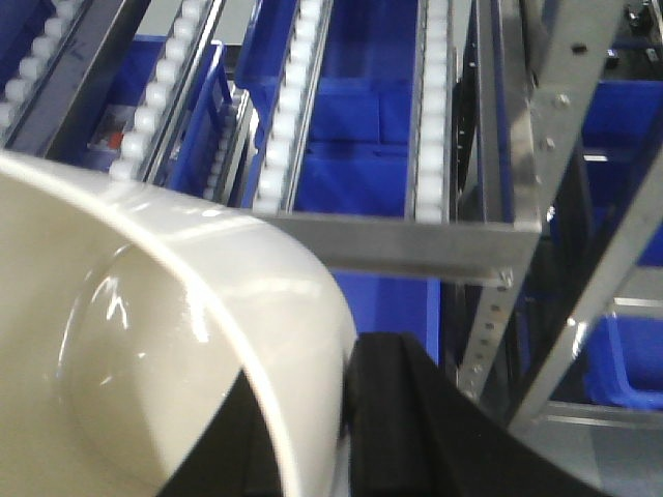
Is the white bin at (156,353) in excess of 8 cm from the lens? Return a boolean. true
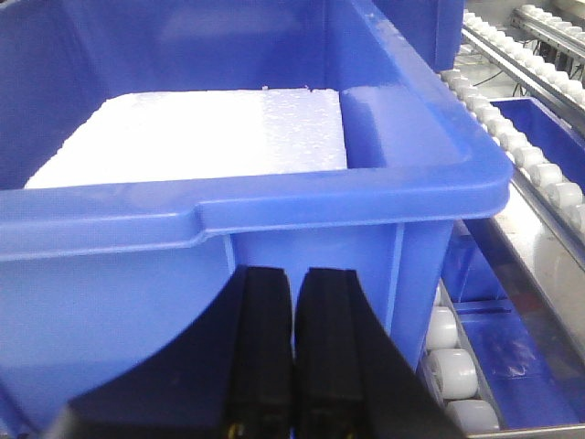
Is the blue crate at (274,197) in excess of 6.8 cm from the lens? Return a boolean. true
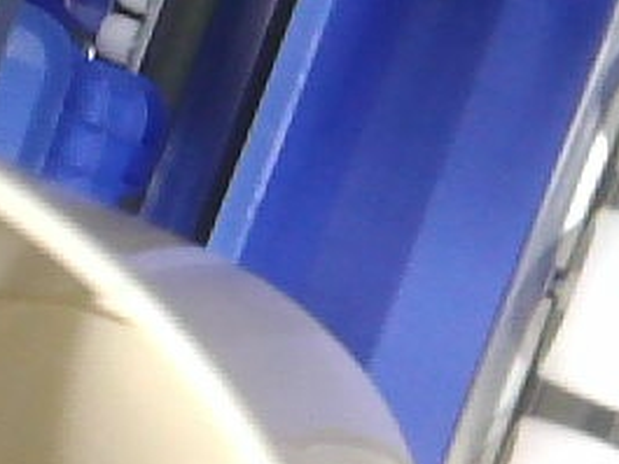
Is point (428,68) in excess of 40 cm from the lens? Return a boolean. true
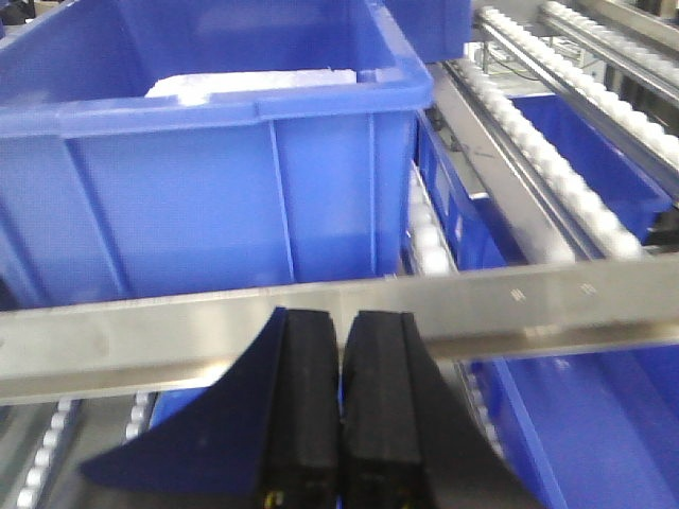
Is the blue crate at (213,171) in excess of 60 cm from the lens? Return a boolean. false
